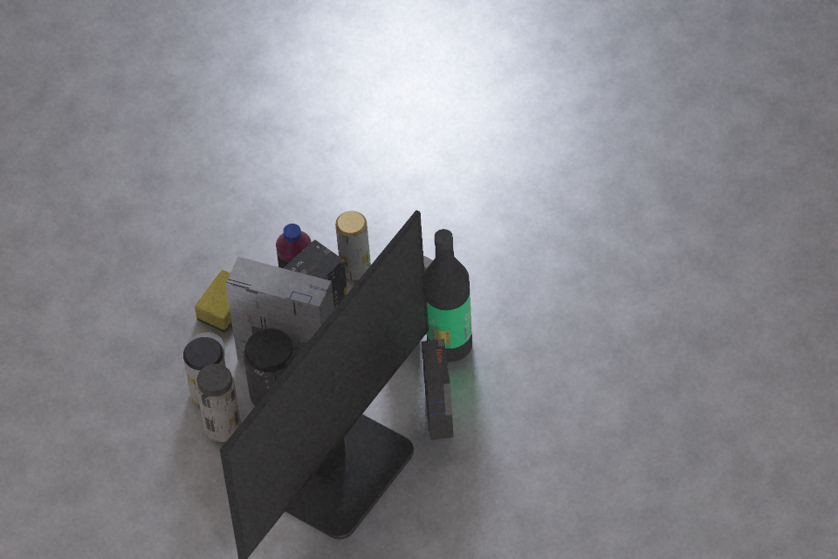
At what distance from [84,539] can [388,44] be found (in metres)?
1.14

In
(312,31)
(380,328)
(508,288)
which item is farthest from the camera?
(312,31)

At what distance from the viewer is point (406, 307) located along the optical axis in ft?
16.42

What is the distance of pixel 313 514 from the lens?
5032mm

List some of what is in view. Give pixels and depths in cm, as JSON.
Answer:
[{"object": "monitor", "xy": [324, 405], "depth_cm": 489.0}, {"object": "jar", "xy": [217, 402], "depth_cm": 503.1}]

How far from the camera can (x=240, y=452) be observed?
4683 mm

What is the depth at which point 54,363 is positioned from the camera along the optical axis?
17.190ft

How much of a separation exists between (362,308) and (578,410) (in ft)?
1.60

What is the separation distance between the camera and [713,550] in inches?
195.75

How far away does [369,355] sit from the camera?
4962mm

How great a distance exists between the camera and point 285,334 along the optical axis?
200.39 inches

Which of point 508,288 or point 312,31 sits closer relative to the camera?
point 508,288

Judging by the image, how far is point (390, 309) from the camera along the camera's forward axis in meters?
4.95

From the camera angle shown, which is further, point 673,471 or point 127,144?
point 127,144

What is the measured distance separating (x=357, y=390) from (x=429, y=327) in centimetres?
23.0

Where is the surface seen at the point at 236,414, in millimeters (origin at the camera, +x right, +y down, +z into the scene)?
(-298, 221, 5096)

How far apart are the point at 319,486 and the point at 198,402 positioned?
0.26m

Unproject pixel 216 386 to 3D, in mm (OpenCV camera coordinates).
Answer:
(-327, 172, 5018)
